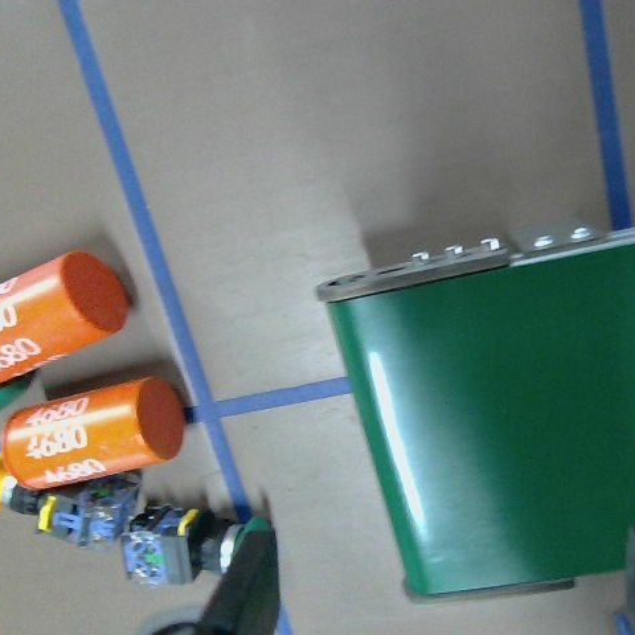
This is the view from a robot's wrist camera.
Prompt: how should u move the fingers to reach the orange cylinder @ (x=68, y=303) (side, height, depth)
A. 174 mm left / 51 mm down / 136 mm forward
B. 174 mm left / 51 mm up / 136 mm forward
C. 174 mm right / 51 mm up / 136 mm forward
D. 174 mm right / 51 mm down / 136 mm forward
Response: B. 174 mm left / 51 mm up / 136 mm forward

